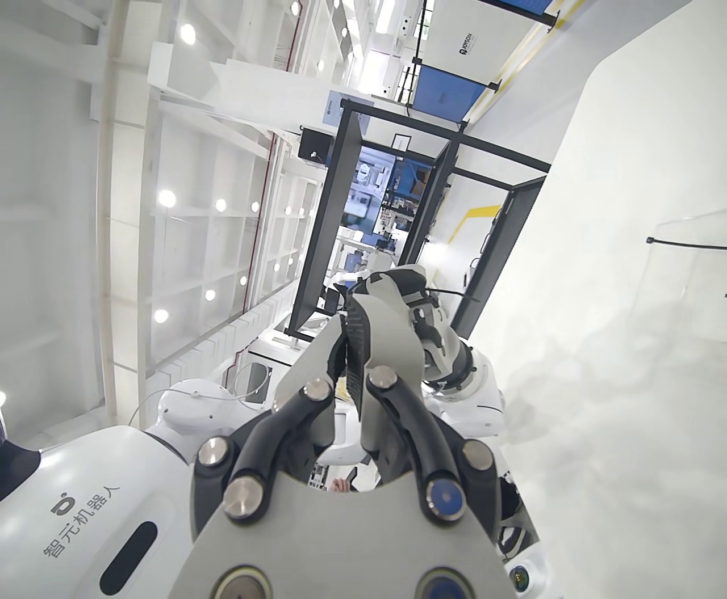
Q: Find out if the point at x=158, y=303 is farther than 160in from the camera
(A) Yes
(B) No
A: B
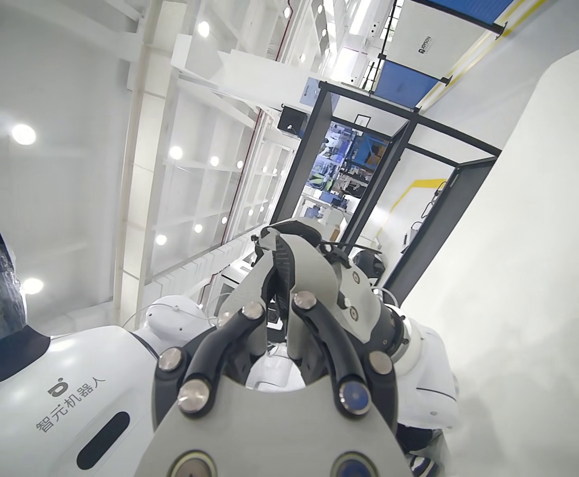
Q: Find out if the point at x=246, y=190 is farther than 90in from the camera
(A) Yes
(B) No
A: A
